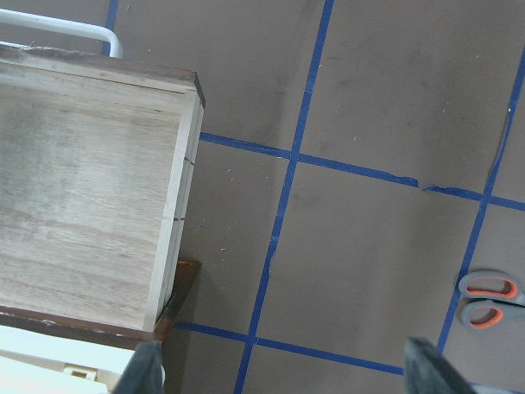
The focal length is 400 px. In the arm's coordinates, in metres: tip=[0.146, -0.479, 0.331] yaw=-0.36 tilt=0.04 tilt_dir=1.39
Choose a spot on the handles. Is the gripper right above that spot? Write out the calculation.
Handles: pixel (476, 293)
Going straight down, the gripper lands at: (264, 234)
Gap right in the picture ≈ 0.259 m
Gap up in the picture ≈ -0.080 m
Picture right, in the arm's axes = (cos(yaw), sin(yaw)) = (cos(-0.36), sin(-0.36)) = (0.936, -0.352)
Picture up, in the arm's axes = (-sin(yaw), cos(yaw)) = (0.352, 0.936)
Move = gap right × picture right + gap up × picture up = 0.259 × (0.936, -0.352) + (-0.080) × (0.352, 0.936) = (0.214, -0.166) m
Goal = tip + move = (0.146, -0.479) + (0.214, -0.166) = (0.360, -0.645) m
Length of the move = √(0.214² + (-0.166)²) = 0.271 m
Lined up (within 0.02 m)? 0.271 ≥ 0.02, so no
